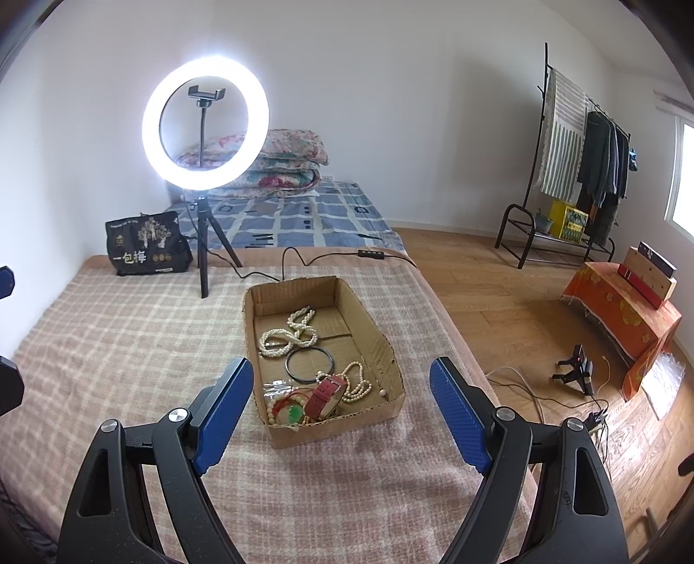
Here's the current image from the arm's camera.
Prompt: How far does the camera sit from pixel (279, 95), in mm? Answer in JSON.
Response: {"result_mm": 1285}

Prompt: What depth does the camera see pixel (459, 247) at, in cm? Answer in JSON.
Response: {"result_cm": 168.0}

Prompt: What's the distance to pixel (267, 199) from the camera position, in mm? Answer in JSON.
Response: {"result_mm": 1155}

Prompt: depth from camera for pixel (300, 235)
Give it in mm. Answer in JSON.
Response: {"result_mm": 822}

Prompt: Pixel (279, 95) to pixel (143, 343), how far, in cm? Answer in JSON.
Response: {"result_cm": 156.6}

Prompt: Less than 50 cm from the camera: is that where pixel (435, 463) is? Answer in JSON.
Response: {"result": true}

